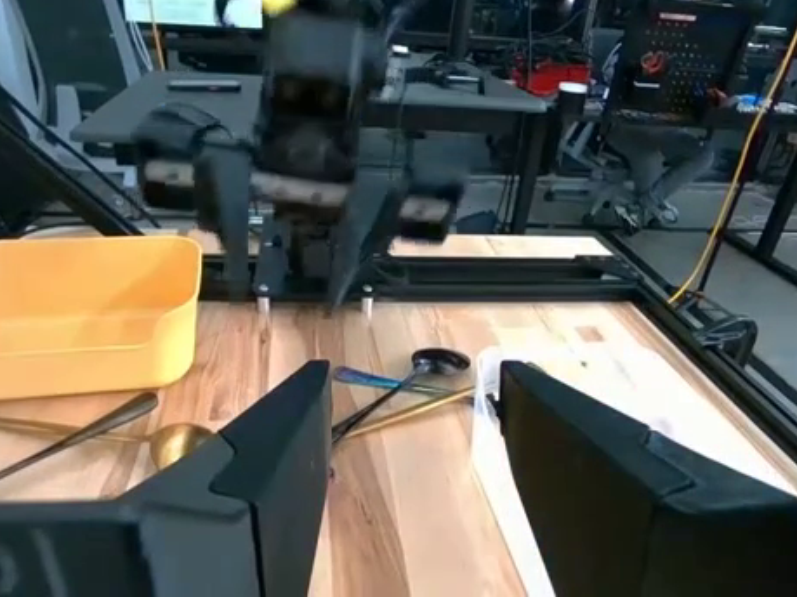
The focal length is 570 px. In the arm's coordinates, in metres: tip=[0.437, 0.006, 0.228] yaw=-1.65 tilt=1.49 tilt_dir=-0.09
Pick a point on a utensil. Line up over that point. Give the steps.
Utensil: pixel (141, 405)
Spot straight below the gripper: below the picture
Gap right in the picture ≈ -0.171 m
Gap up in the picture ≈ 0.258 m
Picture right, in the arm's axes = (cos(yaw), sin(yaw)) = (cos(-1.65), sin(-1.65)) = (-0.079, -0.997)
Picture up, in the arm's axes = (-sin(yaw), cos(yaw)) = (0.997, -0.079)
Move = gap right × picture right + gap up × picture up = -0.171 × (-0.079, -0.997) + 0.258 × (0.997, -0.079) = (0.271, 0.150) m
Target = tip + move = (0.437, 0.006) + (0.271, 0.150) = (0.708, 0.156) m
Distance to move = √(0.271² + 0.150²) = 0.310 m
Already lined up (within 0.02 m)? 0.310 ≥ 0.02, so no
